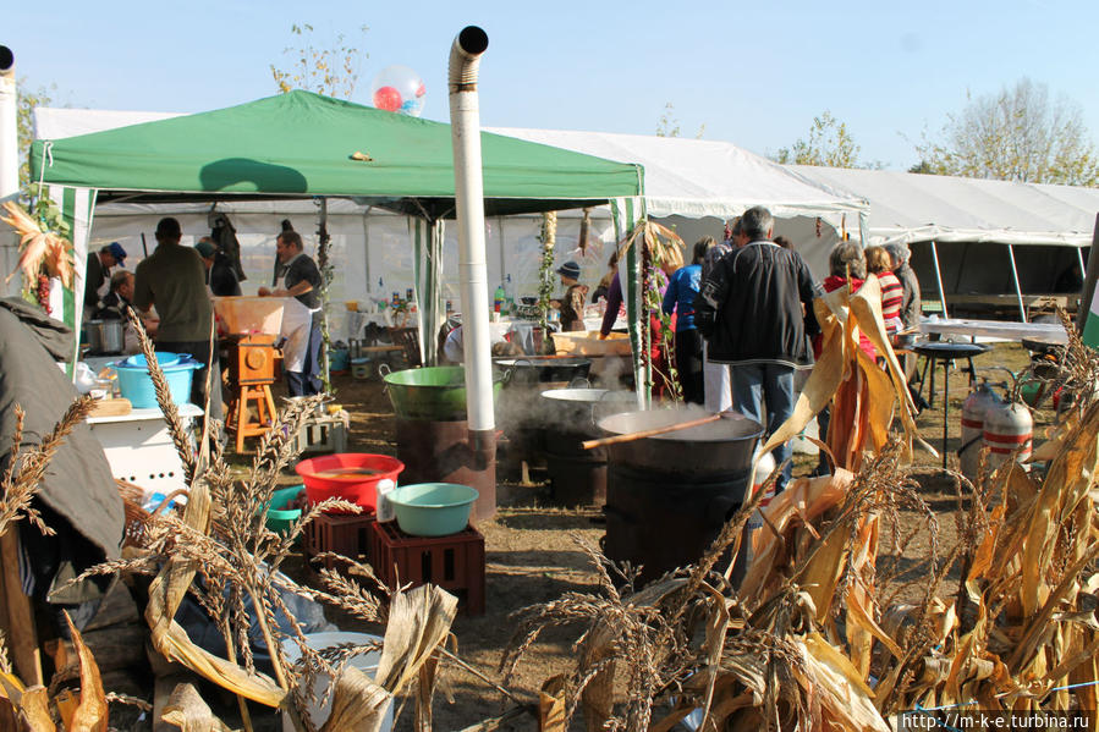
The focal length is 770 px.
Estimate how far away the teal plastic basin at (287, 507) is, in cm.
450.0
